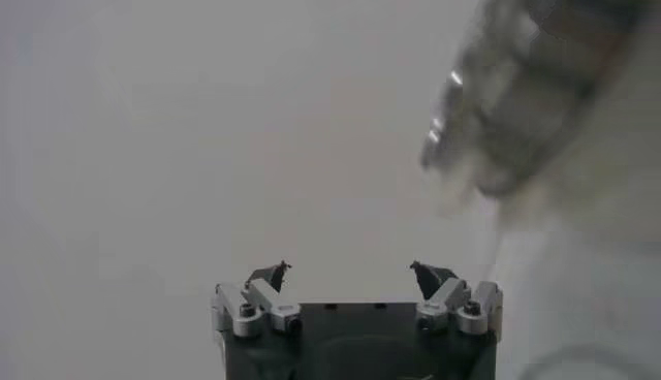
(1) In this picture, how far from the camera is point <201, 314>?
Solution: 640 mm.
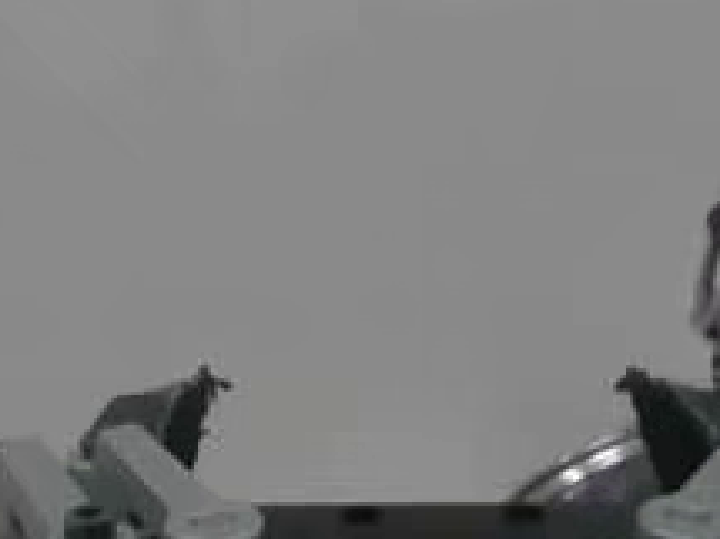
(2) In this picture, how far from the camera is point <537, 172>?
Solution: 723 mm.
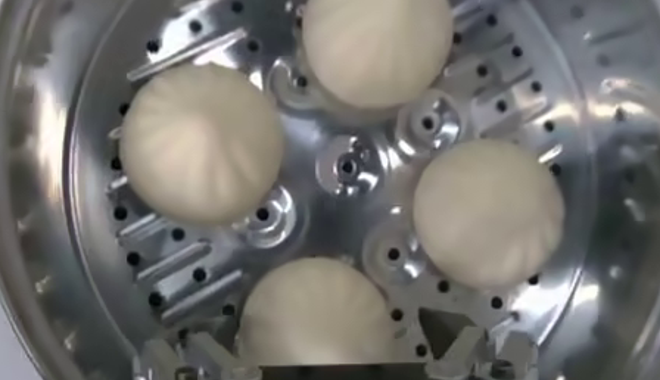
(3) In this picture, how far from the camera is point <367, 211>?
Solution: 254 mm.
